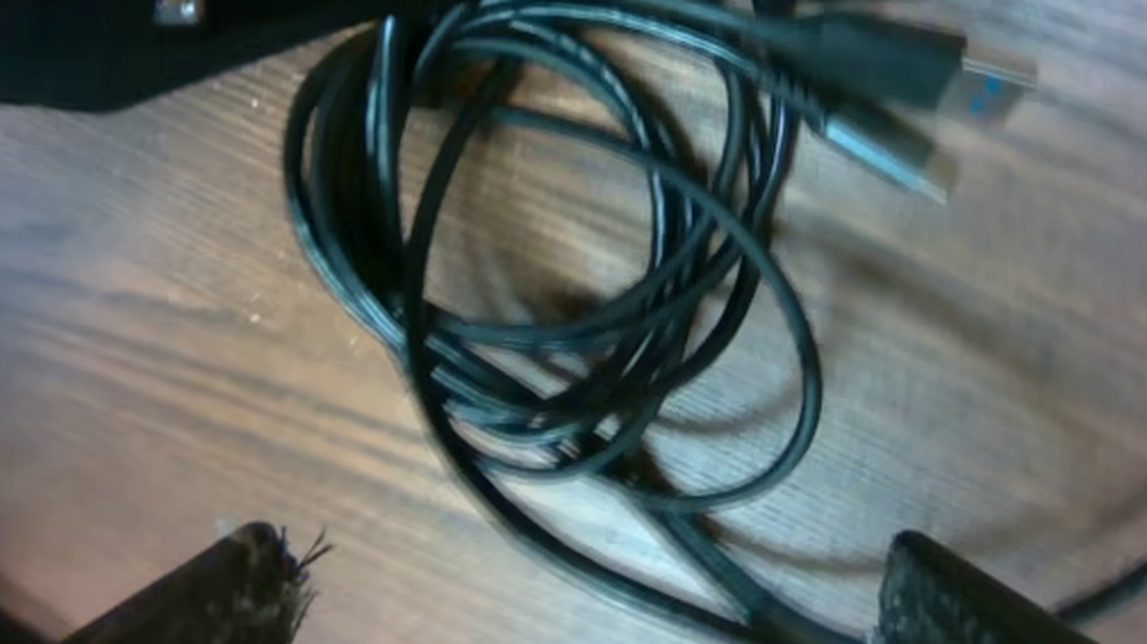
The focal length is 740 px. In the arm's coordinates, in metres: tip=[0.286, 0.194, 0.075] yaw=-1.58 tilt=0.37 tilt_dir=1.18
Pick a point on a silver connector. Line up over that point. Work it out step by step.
Silver connector: at (993, 83)
Spot straight below the gripper: (718, 358)
Gap right in the image: about 0.047 m
Gap up in the image: about 0.060 m
Image right, in the arm's axes = (cos(yaw), sin(yaw)) = (cos(-1.58), sin(-1.58)) = (-0.009, -1.000)
Image up, in the arm's axes = (-sin(yaw), cos(yaw)) = (1.000, -0.009)
Move = gap right * image right + gap up * image up = 0.047 * (-0.009, -1.000) + 0.060 * (1.000, -0.009) = (0.060, -0.048) m
Target = tip + move = (0.286, 0.194) + (0.060, -0.048) = (0.346, 0.146) m
Length of the move = sqrt(0.060^2 + (-0.048)^2) = 0.077 m
Lined up before the move (within 0.02 m)? 0.077 >= 0.02, so no
